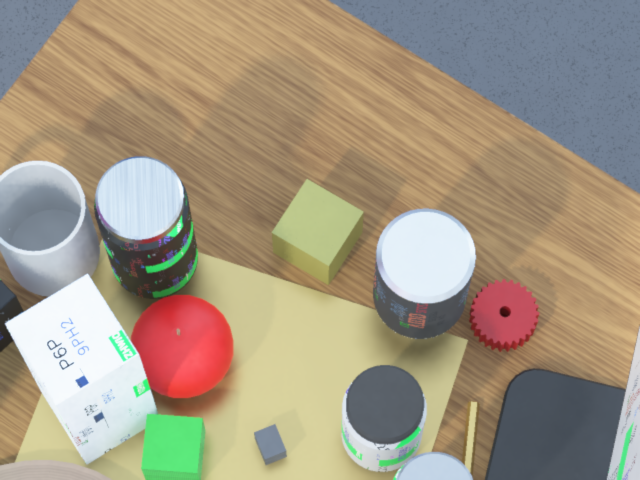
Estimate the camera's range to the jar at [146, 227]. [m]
About 1.5 m
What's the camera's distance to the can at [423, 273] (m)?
About 1.6 m
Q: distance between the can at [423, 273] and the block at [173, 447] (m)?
About 0.2 m
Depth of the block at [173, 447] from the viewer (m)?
About 1.6 m
